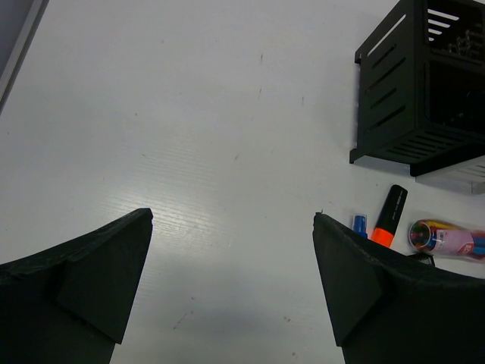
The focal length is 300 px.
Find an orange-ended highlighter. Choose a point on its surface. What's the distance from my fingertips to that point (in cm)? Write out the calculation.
Where the fingertips would meet: pixel (230, 218), depth ~ 14.9 cm
Orange-ended highlighter: pixel (386, 227), depth ~ 39.6 cm
Ahead = object depth - fingertip depth = 39.6 - 14.9 = 24.7 cm
Right of the fingertips ~ 19.9 cm
Down from the fingertips ~ 4.0 cm
Total distance = sqrt(ahead**2 + right**2 + down**2) = sqrt(24.7**2 + 19.9**2 + 4.0**2) = 32.0 cm
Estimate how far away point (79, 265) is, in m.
0.086
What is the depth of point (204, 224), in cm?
36.8
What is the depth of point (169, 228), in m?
0.359
